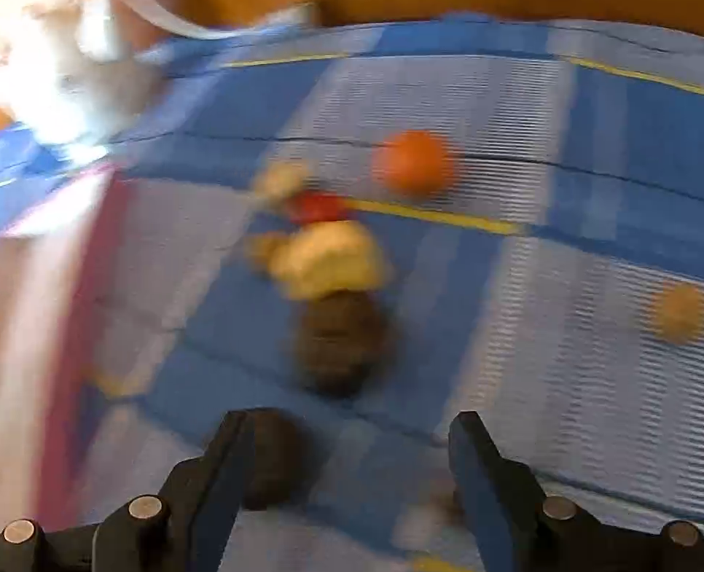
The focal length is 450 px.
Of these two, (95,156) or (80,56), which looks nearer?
(80,56)

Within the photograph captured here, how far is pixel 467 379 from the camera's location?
0.574 ft

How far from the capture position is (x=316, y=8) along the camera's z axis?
1.308 feet

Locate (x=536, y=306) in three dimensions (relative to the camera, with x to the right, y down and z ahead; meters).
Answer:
(0.079, 0.008, 0.181)

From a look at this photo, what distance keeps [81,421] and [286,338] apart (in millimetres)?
143

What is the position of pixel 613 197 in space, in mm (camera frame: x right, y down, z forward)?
(130, -45, 193)

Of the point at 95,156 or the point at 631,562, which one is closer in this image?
the point at 631,562

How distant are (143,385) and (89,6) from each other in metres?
0.412

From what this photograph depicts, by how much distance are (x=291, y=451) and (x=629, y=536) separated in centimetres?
13.2

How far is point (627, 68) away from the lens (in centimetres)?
23.5

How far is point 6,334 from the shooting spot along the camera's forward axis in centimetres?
30.8

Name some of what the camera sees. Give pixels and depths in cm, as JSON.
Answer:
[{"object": "dark brown fruit", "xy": [275, 465], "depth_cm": 16.0}]

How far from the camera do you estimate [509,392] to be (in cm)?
16.6

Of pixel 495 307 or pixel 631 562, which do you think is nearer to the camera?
pixel 631 562

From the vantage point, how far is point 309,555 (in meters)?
0.154

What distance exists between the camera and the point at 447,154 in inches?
8.31

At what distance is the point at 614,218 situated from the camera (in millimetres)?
188

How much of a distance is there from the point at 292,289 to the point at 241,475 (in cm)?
12.6
